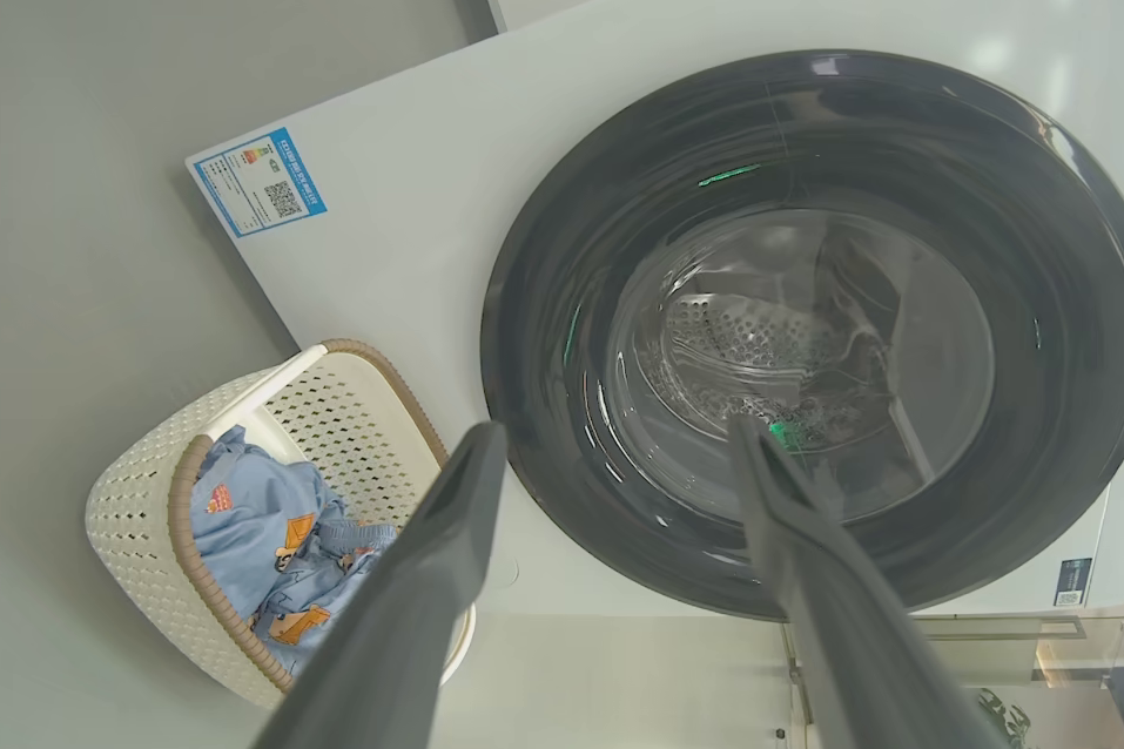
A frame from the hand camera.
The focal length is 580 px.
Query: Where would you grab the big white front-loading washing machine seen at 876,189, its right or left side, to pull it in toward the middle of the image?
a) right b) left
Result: b) left
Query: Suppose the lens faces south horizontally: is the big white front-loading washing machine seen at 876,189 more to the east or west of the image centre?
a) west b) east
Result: a) west
